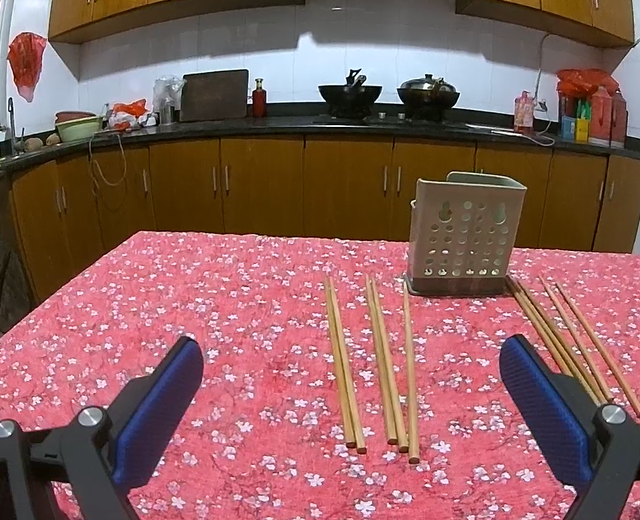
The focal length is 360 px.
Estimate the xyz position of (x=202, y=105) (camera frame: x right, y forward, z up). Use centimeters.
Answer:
(-70.9, 189.6, 89.1)

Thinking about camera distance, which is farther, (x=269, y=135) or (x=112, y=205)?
(x=112, y=205)

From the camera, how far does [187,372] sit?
0.103 meters

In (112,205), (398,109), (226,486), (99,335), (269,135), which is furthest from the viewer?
(398,109)

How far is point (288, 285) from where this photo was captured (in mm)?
459

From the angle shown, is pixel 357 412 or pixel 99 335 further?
pixel 99 335

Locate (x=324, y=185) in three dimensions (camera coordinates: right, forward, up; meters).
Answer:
(0.020, 1.545, 0.323)

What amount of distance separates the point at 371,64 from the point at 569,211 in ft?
4.458

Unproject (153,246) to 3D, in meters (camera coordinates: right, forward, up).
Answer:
(-0.284, 0.567, 0.020)

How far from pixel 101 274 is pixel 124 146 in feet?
4.403

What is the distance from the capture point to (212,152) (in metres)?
1.511

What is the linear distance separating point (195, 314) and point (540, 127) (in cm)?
227.0

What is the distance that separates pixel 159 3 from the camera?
142.7 cm

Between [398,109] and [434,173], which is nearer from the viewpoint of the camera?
[434,173]

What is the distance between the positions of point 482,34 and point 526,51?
31.1 cm

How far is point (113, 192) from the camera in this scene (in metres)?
1.604

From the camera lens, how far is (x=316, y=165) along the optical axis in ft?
4.954

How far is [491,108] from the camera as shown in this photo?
6.077 ft

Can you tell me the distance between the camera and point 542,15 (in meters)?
1.346

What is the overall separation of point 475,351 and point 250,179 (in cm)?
138.6

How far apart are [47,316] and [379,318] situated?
0.411 m

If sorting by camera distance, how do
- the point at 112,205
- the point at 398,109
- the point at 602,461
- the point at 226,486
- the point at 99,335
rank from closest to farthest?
the point at 602,461 < the point at 226,486 < the point at 99,335 < the point at 112,205 < the point at 398,109

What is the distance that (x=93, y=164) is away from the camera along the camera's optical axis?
154.6 centimetres
